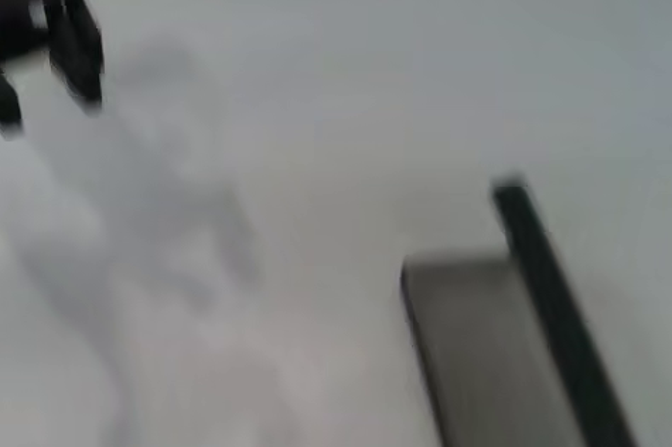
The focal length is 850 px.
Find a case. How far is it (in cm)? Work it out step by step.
Position in the image: (529, 395)
Edges: (434, 414), (593, 347)
Size in the image = √((593 − 434)² + (414 − 347)²) = 173 px
True size ≈ 8.5 cm
Depth = focal length × true size / size in the image = 850 × 8.5 / 173 = 41.8 cm
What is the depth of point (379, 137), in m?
0.562
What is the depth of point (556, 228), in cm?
50.3
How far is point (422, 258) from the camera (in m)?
0.492
